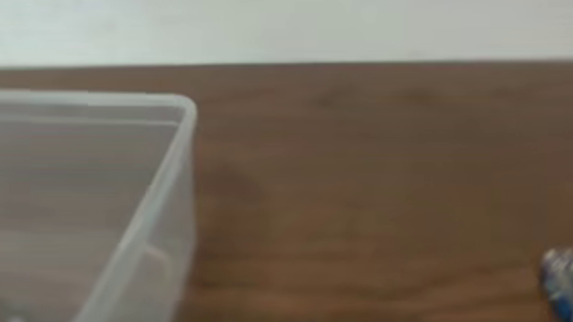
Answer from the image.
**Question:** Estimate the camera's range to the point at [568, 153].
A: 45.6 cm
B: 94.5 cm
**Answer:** A: 45.6 cm

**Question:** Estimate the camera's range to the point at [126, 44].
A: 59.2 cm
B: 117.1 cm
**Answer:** A: 59.2 cm

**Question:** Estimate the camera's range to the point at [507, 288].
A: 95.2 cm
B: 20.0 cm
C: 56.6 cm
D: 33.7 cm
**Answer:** D: 33.7 cm

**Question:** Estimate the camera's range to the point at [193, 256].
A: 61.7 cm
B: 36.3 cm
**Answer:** B: 36.3 cm

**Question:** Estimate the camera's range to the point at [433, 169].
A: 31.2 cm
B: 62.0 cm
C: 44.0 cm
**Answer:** C: 44.0 cm

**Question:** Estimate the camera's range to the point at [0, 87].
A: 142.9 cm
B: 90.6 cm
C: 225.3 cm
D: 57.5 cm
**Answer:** D: 57.5 cm

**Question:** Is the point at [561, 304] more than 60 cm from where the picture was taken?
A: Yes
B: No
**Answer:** B: No

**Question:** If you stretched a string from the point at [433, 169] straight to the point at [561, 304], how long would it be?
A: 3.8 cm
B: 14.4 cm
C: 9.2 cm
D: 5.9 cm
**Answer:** B: 14.4 cm

